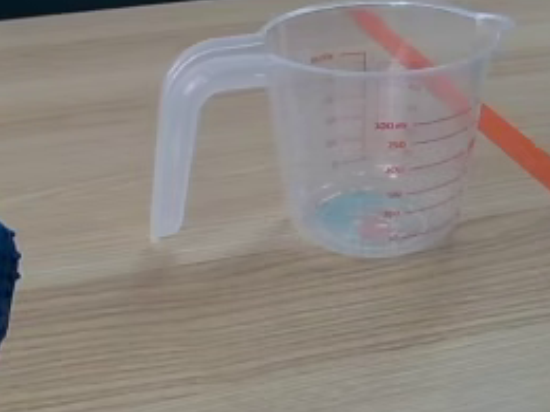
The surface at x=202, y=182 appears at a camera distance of four hundred eleven millimetres.
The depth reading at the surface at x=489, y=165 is four hundred twenty millimetres.
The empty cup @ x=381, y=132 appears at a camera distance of three hundred four millimetres.
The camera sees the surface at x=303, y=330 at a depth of three hundred six millimetres.
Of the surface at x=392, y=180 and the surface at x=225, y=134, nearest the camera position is the surface at x=392, y=180.
